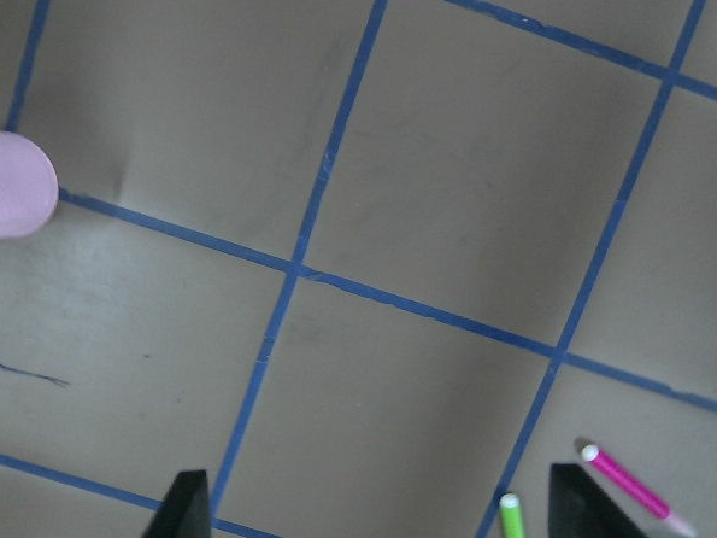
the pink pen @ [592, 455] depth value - 19.0 inches.
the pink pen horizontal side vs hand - Right.
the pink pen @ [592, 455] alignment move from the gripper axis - Right 8.2 inches, down 5.1 inches.
